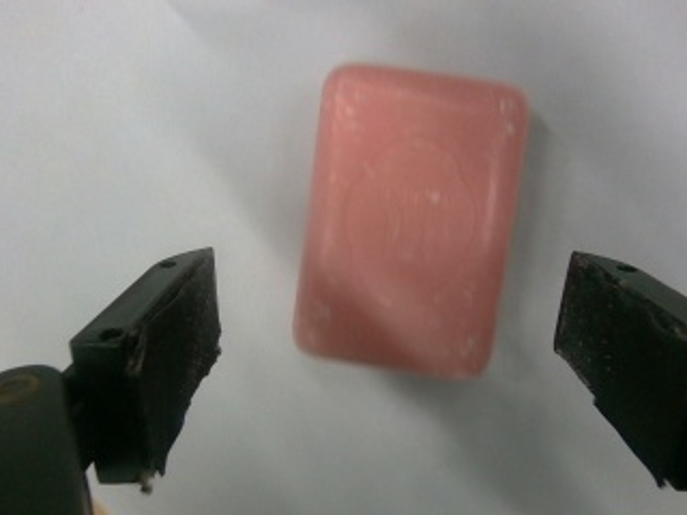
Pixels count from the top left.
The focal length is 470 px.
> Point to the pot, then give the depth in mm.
Not in frame.
> What's the distance to the pink soap bar near [411, 219] from the camera position? Report lengths in mm. Number only.
117
> How far away does pixel [458, 22] sit from the point where this was shot? Report lengths in mm. Number only.
140
